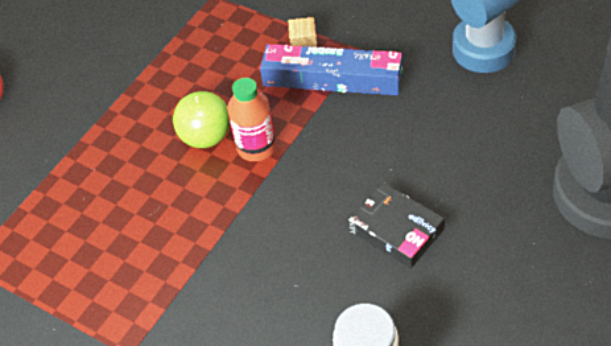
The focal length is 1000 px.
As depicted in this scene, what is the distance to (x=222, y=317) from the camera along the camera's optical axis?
1199mm

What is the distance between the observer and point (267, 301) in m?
1.21

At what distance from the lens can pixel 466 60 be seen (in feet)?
4.55

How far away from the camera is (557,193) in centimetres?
123.1

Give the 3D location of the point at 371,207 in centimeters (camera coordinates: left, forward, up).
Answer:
(-8.2, 124.3, -4.3)

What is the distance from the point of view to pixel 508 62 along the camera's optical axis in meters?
1.39

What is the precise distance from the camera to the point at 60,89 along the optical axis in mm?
1452

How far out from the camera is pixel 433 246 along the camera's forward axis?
1.23m

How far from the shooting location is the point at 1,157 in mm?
1382
